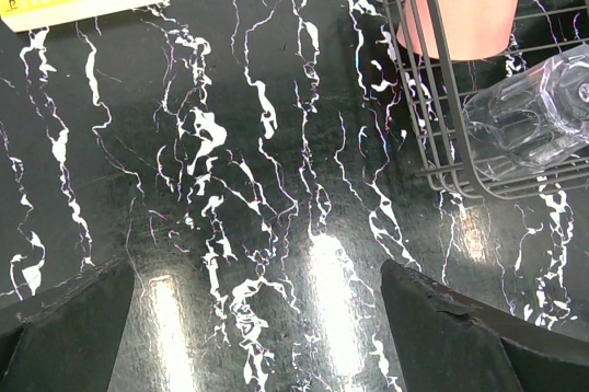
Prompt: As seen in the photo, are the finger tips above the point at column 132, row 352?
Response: Yes.

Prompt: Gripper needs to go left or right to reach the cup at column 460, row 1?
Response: Right.

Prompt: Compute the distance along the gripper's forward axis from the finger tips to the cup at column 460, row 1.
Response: ~23.1 cm.

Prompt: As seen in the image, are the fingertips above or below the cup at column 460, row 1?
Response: Below.

